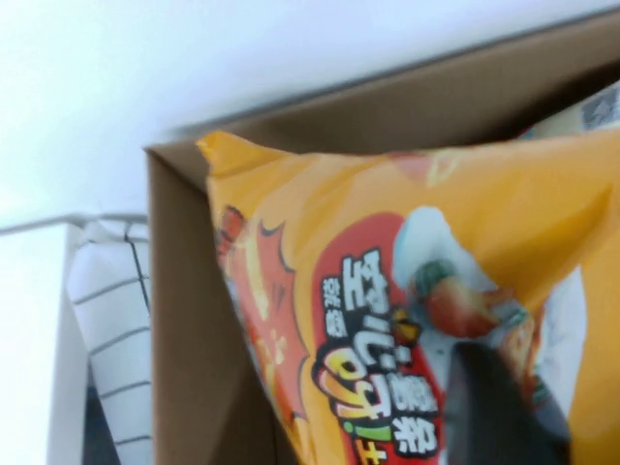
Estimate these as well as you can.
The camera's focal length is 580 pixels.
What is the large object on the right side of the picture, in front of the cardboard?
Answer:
It is a shiny orange-yellow snack bag with Chinese writing on it.
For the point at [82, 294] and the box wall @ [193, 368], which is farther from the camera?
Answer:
the point at [82, 294]
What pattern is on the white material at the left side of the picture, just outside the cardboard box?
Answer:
It has a pattern of thin dark lines crossing on white, like a grid.
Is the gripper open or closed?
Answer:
It's hard to tell, because only a blurry dark shape that may be the gripper shows at the bottom of the picture.
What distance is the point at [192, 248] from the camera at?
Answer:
Maybe 32.2 cm.
